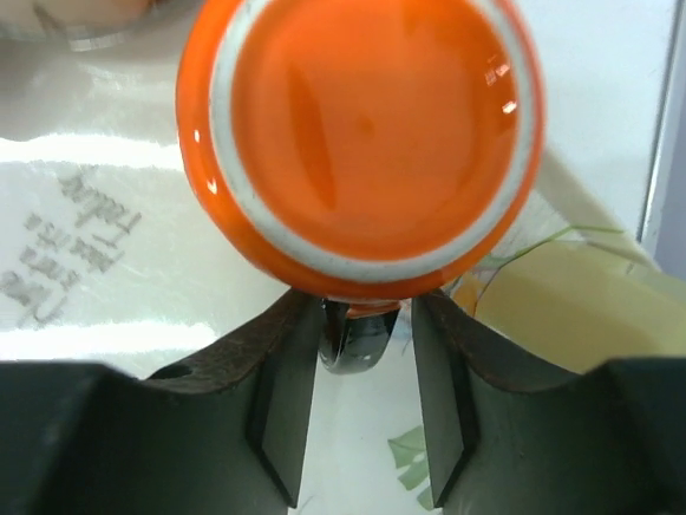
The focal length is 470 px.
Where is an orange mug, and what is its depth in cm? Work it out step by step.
Pixel: (360, 113)
Edge pixels: (178, 131), (542, 131)
Apparent size = 542 - 178 = 364 px
Real size ≈ 7.8 cm
Depth = focal length * real size / apparent size = 470 * 7.8 / 364 = 10.1 cm
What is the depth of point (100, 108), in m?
0.157
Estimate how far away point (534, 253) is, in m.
0.201
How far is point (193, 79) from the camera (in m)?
0.090
